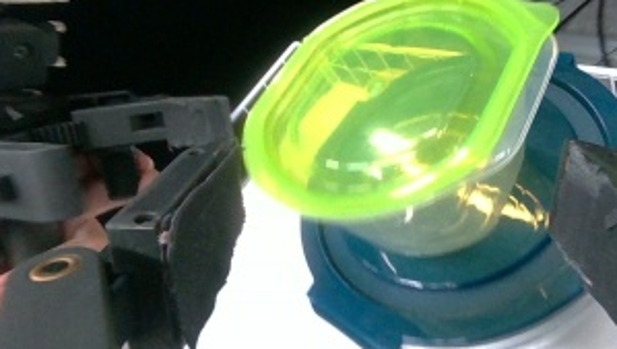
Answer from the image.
Judge whether pixel x=139, y=34 lies more than 0.51 m away from the camera. Return JSON. Answer: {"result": true}
Tell me if pixel x=289, y=228 is nearer to the camera than 1 m. Return JSON. Answer: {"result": true}
Which lies at a shorter distance from the camera: pixel x=50, y=58 or pixel x=508, y=331? Return JSON. Answer: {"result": "pixel x=508, y=331"}
Along the viewing direction, how far away is pixel x=25, y=60 (m)? Return JSON. Answer: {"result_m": 0.23}
